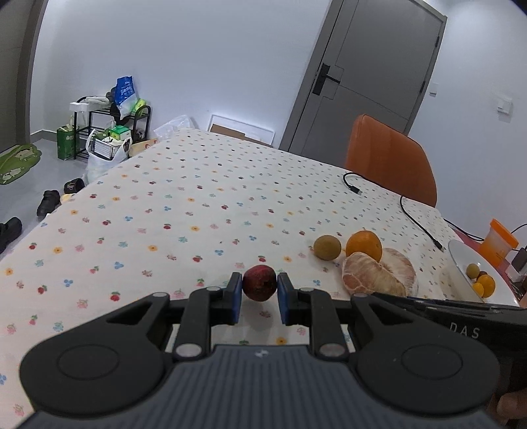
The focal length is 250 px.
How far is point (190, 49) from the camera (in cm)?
134.5
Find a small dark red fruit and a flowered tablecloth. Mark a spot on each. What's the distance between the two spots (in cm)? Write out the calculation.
Small dark red fruit: at (259, 283), depth: about 14.3 cm
Flowered tablecloth: at (184, 211), depth: about 23.6 cm
Offset in the image plane: about 8.8 cm
Depth offset = 23.6 - 14.3 = 9.3 cm
Distance = sqrt(offset in the image plane^2 + depth offset^2) = sqrt(8.8^2 + 9.3^2) = 12.8 cm
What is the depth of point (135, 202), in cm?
22.1
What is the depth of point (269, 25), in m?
1.250
